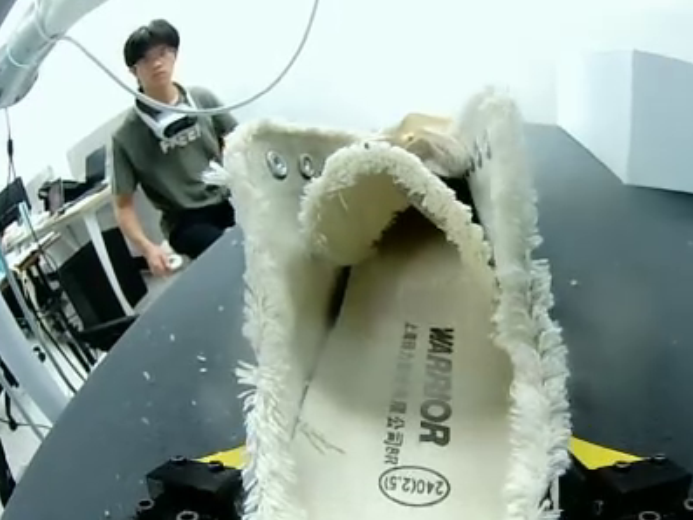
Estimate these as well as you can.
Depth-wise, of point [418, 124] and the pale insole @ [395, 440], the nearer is the pale insole @ [395, 440].
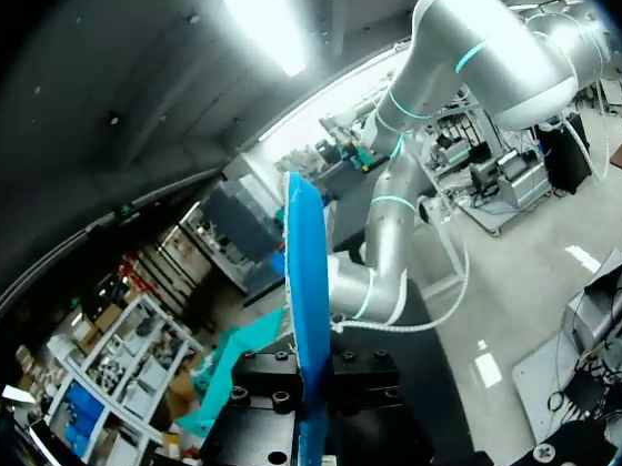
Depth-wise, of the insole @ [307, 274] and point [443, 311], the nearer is the insole @ [307, 274].
